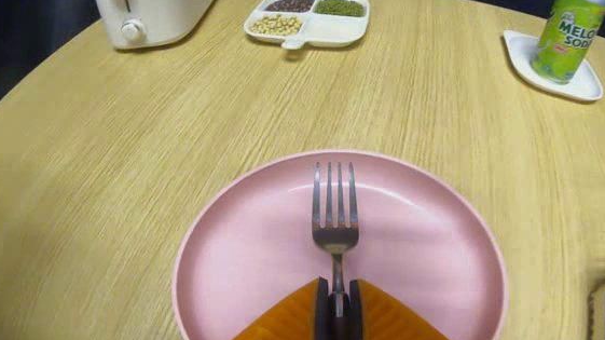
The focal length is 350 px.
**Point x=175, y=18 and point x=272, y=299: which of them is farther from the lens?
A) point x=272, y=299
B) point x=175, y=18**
B)

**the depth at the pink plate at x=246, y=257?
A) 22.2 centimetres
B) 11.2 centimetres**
A)

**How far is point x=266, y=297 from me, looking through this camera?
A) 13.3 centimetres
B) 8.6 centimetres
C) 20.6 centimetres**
C)

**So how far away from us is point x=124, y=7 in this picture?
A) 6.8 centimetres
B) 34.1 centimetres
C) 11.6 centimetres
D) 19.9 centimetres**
B)

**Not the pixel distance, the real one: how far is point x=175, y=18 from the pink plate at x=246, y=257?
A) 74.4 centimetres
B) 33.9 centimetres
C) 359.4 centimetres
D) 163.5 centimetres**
B)

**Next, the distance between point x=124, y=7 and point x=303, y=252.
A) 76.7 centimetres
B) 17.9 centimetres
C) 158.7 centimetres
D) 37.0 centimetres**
D)

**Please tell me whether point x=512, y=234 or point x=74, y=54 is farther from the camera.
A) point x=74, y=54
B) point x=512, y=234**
A)

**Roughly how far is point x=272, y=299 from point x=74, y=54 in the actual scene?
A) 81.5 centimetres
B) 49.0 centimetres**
B)

